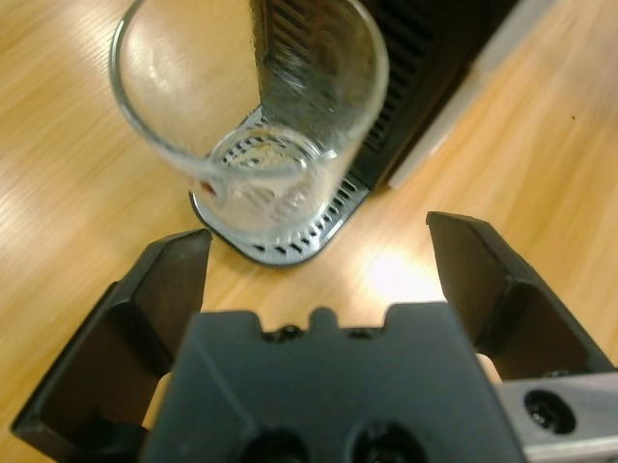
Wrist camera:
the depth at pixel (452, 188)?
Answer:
approx. 7.8 in
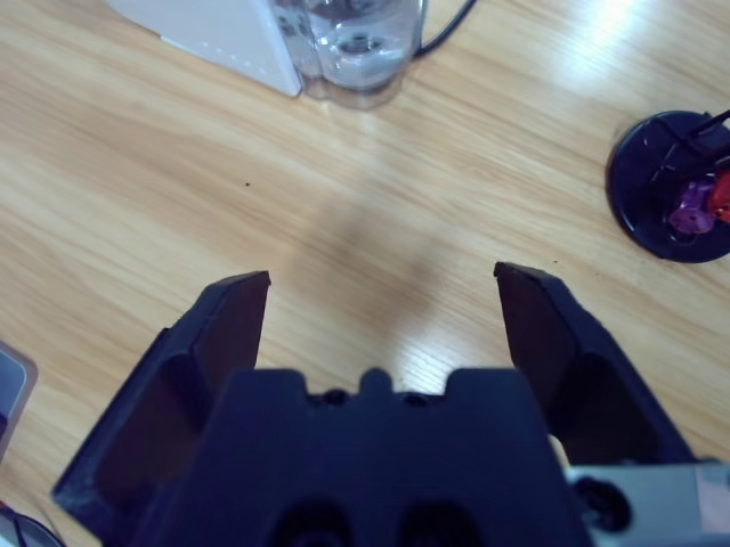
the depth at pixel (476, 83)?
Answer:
approx. 9.9 in
